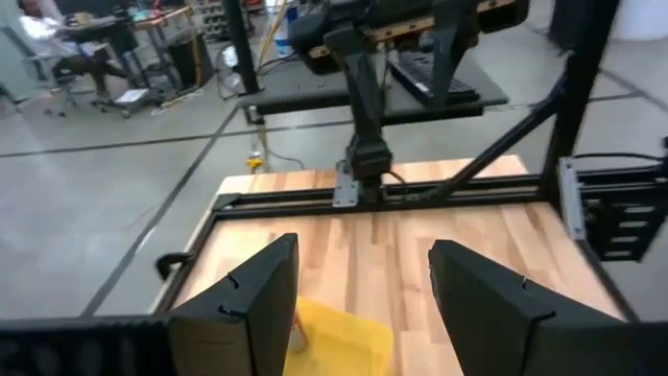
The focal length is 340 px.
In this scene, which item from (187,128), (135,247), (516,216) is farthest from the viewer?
(187,128)

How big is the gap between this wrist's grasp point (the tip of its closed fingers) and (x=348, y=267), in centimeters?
53.0

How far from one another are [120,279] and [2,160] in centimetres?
263.1

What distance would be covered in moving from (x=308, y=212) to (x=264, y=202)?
0.406 feet

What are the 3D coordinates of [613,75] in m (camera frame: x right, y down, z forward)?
(2.456, -1.027, 2.974)

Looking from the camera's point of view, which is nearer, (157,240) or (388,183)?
(388,183)

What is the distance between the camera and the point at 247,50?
0.89m

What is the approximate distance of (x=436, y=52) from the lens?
246 mm

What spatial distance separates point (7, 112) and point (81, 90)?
1.19 meters

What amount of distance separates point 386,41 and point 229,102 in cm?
374.7

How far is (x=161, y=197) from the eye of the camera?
242.6 cm

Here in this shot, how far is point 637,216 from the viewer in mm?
676

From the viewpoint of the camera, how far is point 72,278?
6.195 feet

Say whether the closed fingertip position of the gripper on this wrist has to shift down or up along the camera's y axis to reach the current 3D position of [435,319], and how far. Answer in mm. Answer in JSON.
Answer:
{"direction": "down", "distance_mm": 178}

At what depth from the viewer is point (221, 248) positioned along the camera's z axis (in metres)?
0.72

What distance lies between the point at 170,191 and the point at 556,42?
418.8cm

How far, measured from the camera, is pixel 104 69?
3765mm

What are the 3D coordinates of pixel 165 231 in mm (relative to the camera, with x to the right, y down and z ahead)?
(-1082, 252, 2122)

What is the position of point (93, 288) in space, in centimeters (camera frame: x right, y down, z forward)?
(-131.4, 52.5, 180.4)

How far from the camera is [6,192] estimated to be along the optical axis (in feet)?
8.99

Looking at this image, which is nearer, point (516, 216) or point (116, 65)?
point (516, 216)

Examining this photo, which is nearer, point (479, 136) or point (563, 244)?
point (563, 244)

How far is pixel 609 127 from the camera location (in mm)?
2359

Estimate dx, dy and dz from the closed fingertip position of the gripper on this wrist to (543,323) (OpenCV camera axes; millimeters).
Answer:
(26, 4, -51)

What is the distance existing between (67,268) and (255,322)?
98.01 inches

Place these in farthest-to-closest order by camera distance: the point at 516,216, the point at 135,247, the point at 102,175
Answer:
the point at 102,175 > the point at 135,247 > the point at 516,216

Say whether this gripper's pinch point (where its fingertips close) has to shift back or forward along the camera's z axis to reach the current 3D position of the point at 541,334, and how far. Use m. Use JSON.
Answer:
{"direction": "back", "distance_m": 0.051}
